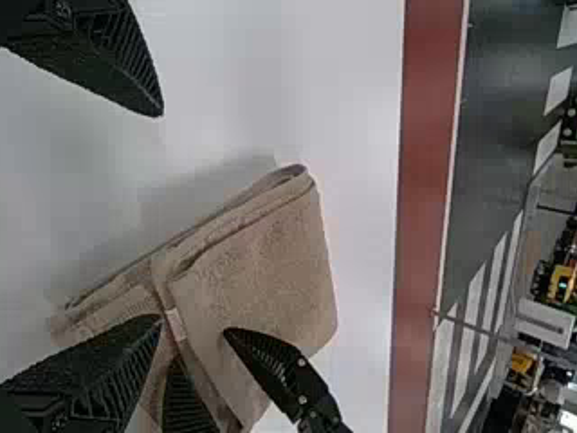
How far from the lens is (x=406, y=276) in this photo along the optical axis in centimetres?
284.1

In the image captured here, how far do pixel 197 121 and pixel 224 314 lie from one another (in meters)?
0.139

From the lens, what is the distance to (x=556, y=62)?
536.0 cm

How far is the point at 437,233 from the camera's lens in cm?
313.6

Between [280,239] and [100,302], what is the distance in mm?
135

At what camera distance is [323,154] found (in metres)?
0.392

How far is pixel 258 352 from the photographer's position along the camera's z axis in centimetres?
28.2

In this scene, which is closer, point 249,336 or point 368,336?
point 249,336

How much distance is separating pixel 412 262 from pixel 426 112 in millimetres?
1088

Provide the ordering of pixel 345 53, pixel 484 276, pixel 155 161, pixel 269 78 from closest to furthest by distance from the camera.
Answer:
pixel 155 161
pixel 269 78
pixel 345 53
pixel 484 276

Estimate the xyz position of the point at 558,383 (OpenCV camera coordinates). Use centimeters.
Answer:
(581.8, 360.9, 795.3)

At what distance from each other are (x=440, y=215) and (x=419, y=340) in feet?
3.841

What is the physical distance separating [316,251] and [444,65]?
8.519 ft

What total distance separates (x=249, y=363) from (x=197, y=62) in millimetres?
213

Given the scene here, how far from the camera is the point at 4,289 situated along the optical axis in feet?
0.710

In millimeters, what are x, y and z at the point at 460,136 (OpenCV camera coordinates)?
(1386, -646, 3035)

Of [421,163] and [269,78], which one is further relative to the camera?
[421,163]

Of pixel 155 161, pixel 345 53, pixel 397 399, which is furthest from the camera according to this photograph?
pixel 397 399

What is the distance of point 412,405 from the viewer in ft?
12.165

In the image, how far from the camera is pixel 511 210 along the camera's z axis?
5156mm

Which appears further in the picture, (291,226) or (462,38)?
(462,38)

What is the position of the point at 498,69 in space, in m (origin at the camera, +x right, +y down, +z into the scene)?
(1.917, -1.343, 3.402)

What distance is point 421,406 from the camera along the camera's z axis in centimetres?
391.3
